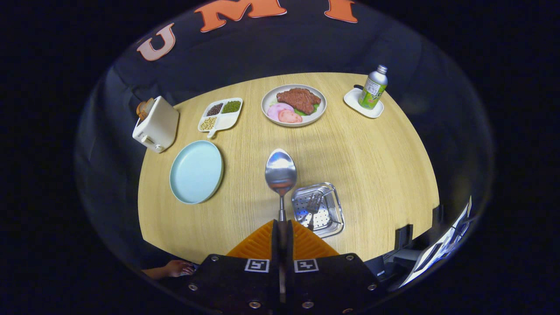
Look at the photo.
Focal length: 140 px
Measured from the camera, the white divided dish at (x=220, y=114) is four hundred fifty-nine millimetres away.
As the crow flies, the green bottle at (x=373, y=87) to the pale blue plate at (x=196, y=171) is six hundred four millimetres.
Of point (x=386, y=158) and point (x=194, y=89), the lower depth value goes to point (x=386, y=158).
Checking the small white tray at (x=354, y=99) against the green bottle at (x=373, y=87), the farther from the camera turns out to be the small white tray.
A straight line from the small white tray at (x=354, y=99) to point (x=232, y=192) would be five hundred twenty millimetres long.
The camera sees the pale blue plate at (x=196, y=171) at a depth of three hundred eighty-one millimetres.
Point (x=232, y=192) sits three hundred fifty millimetres from the camera.
